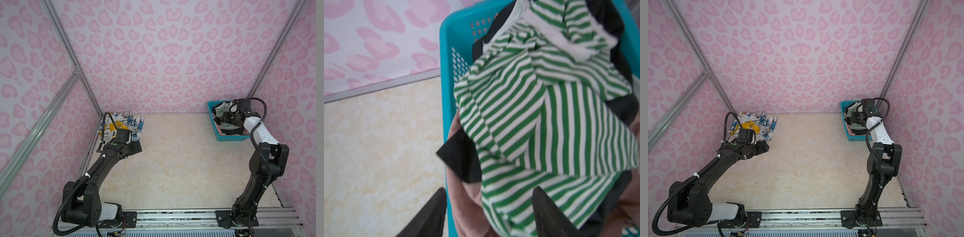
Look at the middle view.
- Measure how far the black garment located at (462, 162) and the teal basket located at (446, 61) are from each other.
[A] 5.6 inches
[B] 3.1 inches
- [A]
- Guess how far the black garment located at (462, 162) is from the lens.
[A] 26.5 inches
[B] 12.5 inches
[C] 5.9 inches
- [C]
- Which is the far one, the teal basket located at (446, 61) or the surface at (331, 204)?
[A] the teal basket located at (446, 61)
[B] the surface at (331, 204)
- [B]
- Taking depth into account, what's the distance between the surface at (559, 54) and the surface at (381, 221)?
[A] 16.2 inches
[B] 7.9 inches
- [A]
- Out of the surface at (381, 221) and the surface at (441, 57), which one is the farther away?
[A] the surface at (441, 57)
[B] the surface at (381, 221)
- [B]
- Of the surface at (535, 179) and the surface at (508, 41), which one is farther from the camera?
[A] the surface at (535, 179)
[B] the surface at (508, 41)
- [B]
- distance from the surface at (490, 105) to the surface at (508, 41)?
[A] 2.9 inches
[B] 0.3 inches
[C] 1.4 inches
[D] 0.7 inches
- [A]
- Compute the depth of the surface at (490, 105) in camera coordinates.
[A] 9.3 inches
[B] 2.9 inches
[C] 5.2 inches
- [C]
